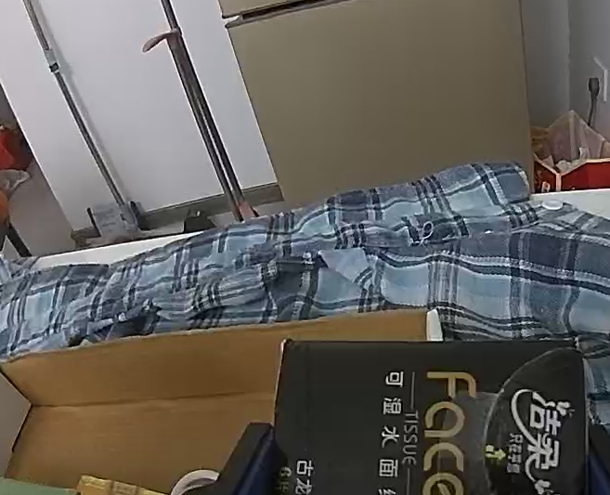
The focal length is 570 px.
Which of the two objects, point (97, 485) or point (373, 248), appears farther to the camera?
point (373, 248)

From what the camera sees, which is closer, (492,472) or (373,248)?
(492,472)

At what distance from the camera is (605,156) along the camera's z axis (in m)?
1.164

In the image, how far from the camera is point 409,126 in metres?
1.066

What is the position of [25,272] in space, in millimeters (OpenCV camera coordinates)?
(-222, 16, 412)

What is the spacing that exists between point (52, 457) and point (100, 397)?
0.042 meters

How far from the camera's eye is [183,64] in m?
1.226

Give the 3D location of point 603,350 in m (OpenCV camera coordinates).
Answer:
(0.124, 0.043, 0.214)

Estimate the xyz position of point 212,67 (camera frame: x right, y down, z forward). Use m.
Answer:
(-0.276, -0.505, 1.551)

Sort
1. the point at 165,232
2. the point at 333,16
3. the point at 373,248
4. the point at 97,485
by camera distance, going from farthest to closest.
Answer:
1. the point at 165,232
2. the point at 333,16
3. the point at 373,248
4. the point at 97,485

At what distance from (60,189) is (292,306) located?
1791 mm

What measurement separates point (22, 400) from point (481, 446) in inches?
11.04

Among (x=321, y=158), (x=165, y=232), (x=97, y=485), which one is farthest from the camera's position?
(x=165, y=232)

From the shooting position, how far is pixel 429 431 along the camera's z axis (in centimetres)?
10.0

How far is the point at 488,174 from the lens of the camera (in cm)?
35.2

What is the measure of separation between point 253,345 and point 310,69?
2.796ft

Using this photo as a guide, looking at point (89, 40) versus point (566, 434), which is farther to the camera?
point (89, 40)

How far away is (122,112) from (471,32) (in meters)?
1.121

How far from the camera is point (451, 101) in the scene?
1.023m

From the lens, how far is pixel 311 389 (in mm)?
113

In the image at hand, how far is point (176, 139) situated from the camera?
1.714 metres

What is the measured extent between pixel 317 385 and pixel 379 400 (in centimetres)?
1.3

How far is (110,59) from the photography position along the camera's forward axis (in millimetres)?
1552
